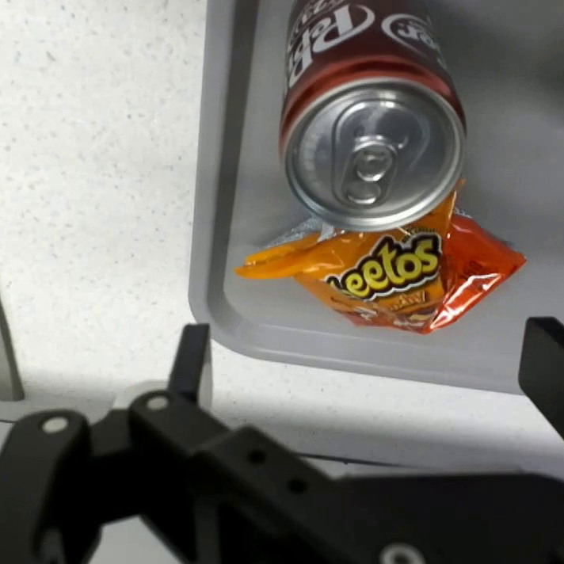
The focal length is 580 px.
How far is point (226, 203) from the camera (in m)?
0.313
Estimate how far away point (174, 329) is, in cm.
40.6
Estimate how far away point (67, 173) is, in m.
0.316
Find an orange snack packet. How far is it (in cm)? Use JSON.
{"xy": [402, 278], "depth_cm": 26.6}
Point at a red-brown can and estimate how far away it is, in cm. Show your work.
Position in the image: (374, 112)
Endpoints: (282, 115), (463, 115)
Apparent span = 463 - 282 = 181 px
True span ≈ 5.2 cm
Depth = focal length × true span / apparent span = 580 × 5.2 / 181 = 16.7 cm
